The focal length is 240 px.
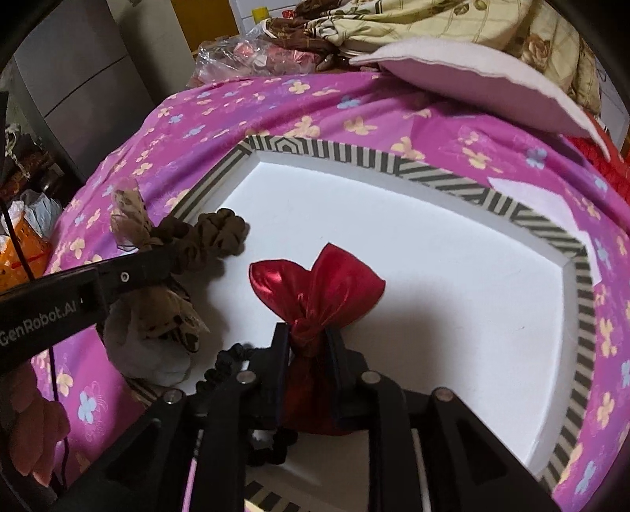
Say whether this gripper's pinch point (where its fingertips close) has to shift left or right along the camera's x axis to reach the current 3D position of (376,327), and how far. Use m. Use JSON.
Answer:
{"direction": "right", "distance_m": 0.042}

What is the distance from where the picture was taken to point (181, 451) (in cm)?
4.6

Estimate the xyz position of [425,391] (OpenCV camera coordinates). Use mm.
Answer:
(69, 70, 112)

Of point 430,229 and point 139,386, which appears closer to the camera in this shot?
point 139,386

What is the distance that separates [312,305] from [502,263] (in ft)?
0.486

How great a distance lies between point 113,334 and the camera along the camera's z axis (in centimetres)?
11.5

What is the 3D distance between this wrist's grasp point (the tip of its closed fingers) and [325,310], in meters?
0.019

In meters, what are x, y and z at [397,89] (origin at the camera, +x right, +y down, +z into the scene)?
(0.149, -0.289, 0.285)

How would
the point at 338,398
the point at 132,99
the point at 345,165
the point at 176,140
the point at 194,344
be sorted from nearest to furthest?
the point at 338,398
the point at 194,344
the point at 345,165
the point at 176,140
the point at 132,99

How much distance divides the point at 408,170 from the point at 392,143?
0.081m

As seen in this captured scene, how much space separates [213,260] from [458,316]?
0.183 metres

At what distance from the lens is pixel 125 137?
0.852 meters

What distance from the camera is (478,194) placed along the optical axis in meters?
0.138

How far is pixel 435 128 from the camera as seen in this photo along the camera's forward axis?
23.0 centimetres

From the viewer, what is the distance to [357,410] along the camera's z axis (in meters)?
0.063

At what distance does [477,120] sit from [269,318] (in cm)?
35.0

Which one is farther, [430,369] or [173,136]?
[173,136]

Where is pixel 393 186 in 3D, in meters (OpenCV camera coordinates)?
(0.074, -0.068, 0.180)

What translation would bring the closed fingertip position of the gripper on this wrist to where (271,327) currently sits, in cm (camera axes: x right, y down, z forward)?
(-2.2, 0.0, 2.0)

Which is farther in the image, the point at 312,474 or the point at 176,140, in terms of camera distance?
the point at 176,140

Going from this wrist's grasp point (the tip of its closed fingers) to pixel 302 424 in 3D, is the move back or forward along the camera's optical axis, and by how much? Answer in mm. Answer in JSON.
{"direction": "back", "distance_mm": 32}

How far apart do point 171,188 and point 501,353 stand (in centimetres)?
35.8

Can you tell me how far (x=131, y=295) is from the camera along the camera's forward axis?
114mm

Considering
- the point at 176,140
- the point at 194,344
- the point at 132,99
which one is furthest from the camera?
the point at 132,99

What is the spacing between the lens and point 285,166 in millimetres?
225

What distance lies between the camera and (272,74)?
1.699ft

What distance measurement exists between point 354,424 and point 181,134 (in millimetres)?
495
